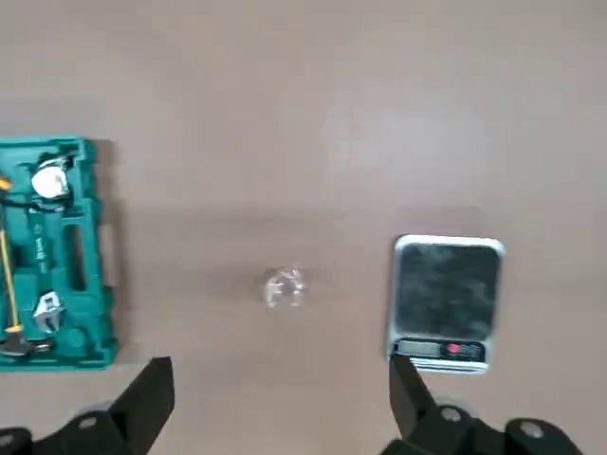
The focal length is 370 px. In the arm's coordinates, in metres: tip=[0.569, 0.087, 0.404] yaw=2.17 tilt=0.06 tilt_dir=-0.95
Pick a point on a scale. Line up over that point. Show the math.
Scale: pixel (446, 277)
Going straight down, the gripper lands at: (317, 235)
Gap right in the picture ≈ 0.180 m
Gap up in the picture ≈ -0.056 m
Picture right, in the arm's axes = (cos(yaw), sin(yaw)) = (cos(2.17), sin(2.17)) = (-0.564, 0.826)
Picture up, in the arm's axes = (-sin(yaw), cos(yaw)) = (-0.826, -0.564)
Move = gap right × picture right + gap up × picture up = 0.180 × (-0.564, 0.826) + (-0.056) × (-0.826, -0.564) = (-0.055, 0.180) m
Target = tip + move = (0.569, 0.087) + (-0.055, 0.180) = (0.514, 0.267) m
Distance to move = √((-0.055)² + 0.180²) = 0.188 m
Lined up already (within 0.02 m)? 0.188 ≥ 0.02, so no
